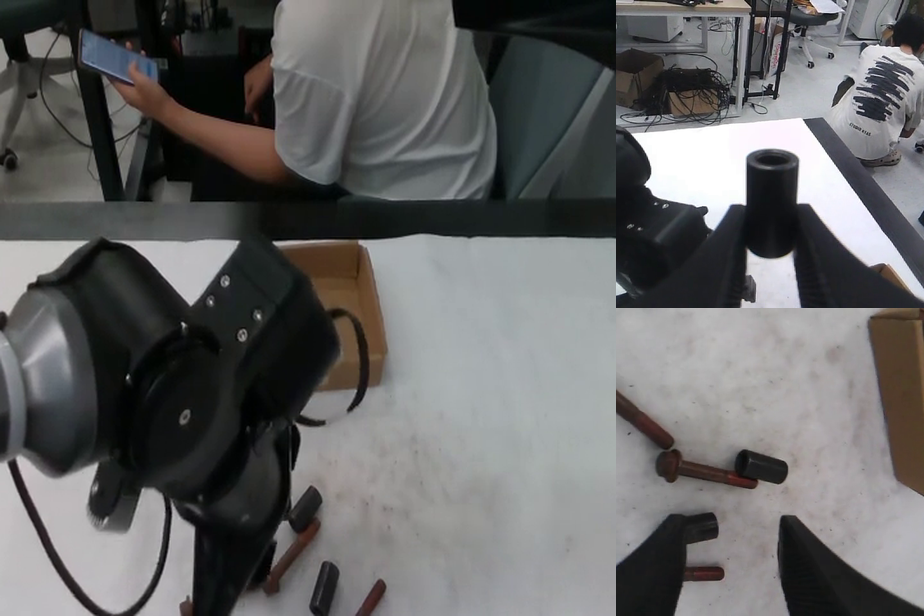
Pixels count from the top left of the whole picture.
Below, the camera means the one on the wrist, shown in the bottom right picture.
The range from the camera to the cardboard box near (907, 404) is 0.232 m.
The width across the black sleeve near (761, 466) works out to 0.017 m.
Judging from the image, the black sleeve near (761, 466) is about 0.037 m long.
